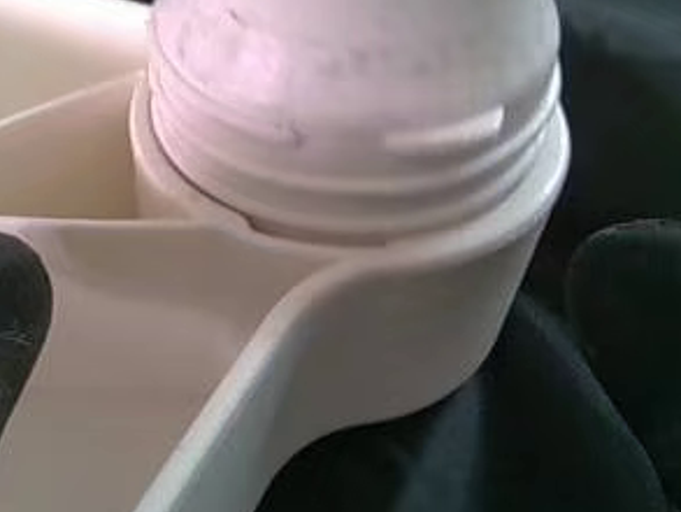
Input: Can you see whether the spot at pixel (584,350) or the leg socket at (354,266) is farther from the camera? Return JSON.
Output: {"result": "leg socket at (354,266)"}
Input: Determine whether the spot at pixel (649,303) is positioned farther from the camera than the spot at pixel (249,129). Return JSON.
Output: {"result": false}
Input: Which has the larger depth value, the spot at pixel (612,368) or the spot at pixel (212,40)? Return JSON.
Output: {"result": "spot at pixel (212,40)"}
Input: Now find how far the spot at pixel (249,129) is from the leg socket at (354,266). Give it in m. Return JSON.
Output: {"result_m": 0.023}
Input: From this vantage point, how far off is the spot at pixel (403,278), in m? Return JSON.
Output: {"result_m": 0.129}
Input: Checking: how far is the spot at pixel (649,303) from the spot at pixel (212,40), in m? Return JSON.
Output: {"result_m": 0.061}
